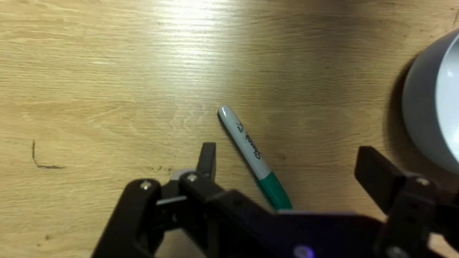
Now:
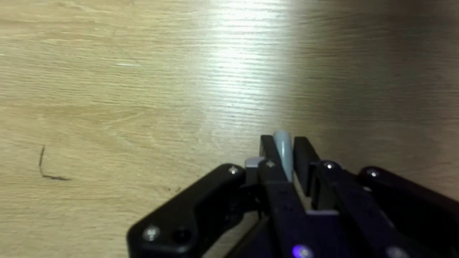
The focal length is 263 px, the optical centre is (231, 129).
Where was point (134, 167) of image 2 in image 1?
[120, 153]
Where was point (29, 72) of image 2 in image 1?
[4, 72]
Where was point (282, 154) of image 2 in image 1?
moved
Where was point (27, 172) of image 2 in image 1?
[22, 164]
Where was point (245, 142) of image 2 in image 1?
[212, 127]
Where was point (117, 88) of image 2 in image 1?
[95, 85]
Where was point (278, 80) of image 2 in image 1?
[235, 74]
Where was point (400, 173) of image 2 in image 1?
[326, 143]
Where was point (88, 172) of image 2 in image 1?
[80, 160]
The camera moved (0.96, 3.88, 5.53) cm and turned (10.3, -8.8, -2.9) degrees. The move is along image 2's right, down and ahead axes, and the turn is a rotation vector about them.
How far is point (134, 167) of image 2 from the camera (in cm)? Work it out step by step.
Same point in image 1: (120, 153)
Lens distortion: small
Without the rotation = (120, 153) rotated by (-10.3, 8.8, 2.9) degrees = (160, 195)
Shift in y = 195 - 167 = 28 px
Pixels from centre = 195 - 129 = 66 px
Depth = (focal length * move down - pixels from centre * move ahead) / shift = (263 * 3.88 - 66 * 5.53) / 28 = (1020.44 - 364.98) / 28 = 655.46 / 28 = 23.4 cm
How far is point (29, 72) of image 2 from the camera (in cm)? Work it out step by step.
Same point in image 1: (4, 72)
Lens distortion: small
Without the rotation = (4, 72) rotated by (-10.3, 8.8, 2.9) degrees = (72, 115)
Shift in x = 72 - 29 = 43 px
Pixels from centre = 72 - 231 = -159 px
Depth = (focal length * move right - pixels from centre * move ahead) / shift = (263 * 0.96 - (-159) * 5.53) / 43 = (252.48 - (-879.27)) / 43 = 1131.75 / 43 = 26.3 cm
